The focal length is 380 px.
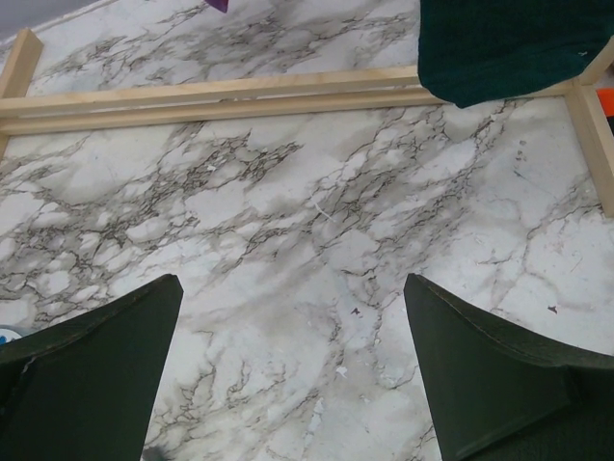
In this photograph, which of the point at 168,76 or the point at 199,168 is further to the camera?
the point at 168,76

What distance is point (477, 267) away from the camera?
1.015 feet

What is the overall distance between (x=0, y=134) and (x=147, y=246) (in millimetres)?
222

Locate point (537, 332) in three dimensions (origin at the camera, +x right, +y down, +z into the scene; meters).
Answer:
(0.177, 0.078, 0.285)

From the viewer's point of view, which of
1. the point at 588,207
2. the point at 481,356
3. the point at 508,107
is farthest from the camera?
the point at 508,107

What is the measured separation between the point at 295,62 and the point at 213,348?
1.018 ft

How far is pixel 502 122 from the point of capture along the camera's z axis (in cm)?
36.3

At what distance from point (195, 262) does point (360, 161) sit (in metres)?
0.179

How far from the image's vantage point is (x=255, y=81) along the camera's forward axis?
35.3cm

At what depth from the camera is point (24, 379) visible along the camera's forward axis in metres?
0.067

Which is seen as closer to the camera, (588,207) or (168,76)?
(588,207)

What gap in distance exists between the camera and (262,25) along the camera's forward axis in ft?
1.467

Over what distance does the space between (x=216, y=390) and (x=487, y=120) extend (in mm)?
346

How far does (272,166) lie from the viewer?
1.202 ft

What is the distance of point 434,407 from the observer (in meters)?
0.115

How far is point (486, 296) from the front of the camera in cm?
29.9

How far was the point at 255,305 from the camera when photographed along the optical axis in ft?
1.027

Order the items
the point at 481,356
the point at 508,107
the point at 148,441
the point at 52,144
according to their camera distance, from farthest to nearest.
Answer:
the point at 52,144 → the point at 508,107 → the point at 148,441 → the point at 481,356

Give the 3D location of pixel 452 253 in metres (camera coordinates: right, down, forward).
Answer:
(0.122, 0.019, 0.316)

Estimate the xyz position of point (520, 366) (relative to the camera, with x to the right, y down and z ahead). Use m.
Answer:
(0.039, 0.025, 0.068)

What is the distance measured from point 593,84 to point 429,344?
36.0cm

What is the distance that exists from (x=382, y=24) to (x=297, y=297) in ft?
1.073

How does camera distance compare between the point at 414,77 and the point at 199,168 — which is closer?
the point at 414,77
